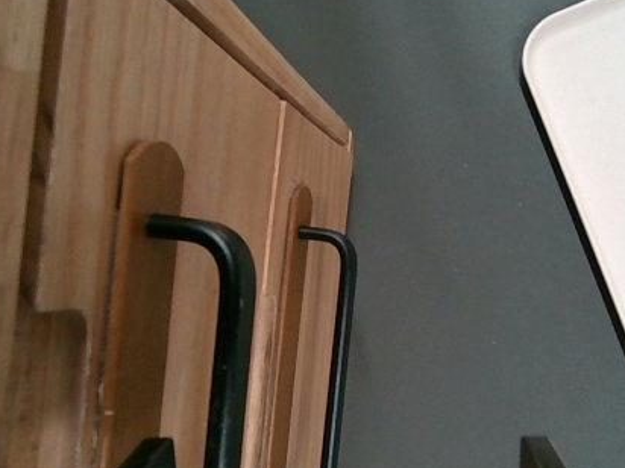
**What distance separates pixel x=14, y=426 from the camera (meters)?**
0.137

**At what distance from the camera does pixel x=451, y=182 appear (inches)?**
16.5

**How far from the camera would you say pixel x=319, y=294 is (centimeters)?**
35.0

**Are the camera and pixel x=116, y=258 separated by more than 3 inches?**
Yes

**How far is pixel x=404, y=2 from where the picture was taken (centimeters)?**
43.3

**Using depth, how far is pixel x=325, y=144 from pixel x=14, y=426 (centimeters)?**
25.2

